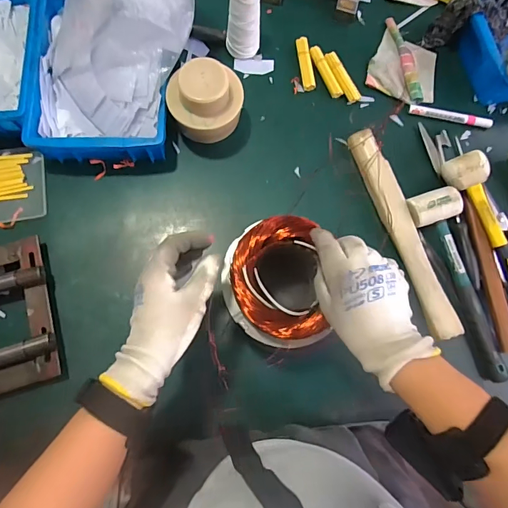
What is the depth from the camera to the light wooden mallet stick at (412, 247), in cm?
62.2
